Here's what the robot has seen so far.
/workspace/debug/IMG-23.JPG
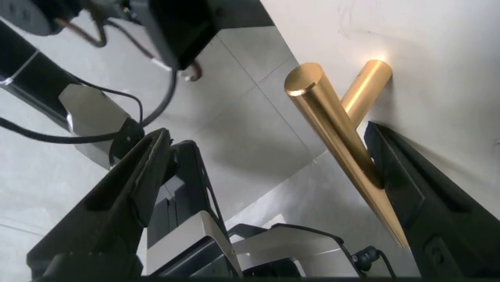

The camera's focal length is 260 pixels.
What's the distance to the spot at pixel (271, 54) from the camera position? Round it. 0.64 metres
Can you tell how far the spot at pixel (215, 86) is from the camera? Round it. 0.68 metres
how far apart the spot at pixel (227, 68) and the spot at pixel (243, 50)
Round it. 0.06 metres
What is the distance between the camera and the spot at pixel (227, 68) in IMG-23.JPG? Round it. 0.65 metres
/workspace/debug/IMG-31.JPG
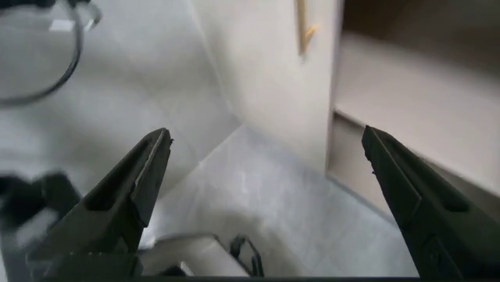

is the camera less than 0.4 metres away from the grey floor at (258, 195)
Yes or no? no
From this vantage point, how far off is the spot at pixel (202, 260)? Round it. 0.61 metres
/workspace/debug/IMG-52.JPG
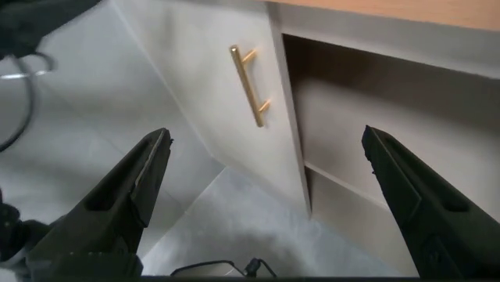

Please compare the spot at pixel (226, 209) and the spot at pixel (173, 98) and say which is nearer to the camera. the spot at pixel (173, 98)
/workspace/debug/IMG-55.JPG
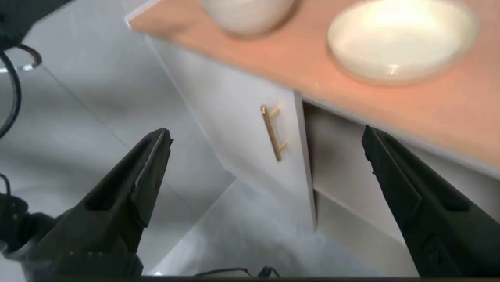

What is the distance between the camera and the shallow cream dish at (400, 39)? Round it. 0.32 metres
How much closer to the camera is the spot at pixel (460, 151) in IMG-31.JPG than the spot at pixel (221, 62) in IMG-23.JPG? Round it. 0.18 metres
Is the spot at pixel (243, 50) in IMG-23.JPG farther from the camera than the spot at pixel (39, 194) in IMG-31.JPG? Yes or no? yes
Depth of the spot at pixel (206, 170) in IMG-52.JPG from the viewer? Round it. 0.98 metres
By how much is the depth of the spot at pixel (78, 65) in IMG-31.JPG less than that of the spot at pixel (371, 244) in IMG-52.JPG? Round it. 0.12 metres
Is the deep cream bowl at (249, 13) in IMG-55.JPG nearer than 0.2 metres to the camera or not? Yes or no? no
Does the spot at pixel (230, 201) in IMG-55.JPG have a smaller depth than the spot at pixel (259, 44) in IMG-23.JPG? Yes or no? no
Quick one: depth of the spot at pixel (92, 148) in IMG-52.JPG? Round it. 0.65 metres
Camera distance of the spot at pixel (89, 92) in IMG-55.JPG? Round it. 0.60 metres
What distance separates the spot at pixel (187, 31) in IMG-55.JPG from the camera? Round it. 0.52 metres
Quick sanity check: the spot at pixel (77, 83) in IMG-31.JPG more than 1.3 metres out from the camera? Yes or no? no
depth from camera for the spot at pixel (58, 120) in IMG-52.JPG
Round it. 0.58 metres
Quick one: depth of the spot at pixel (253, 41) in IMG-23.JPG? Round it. 0.61 metres
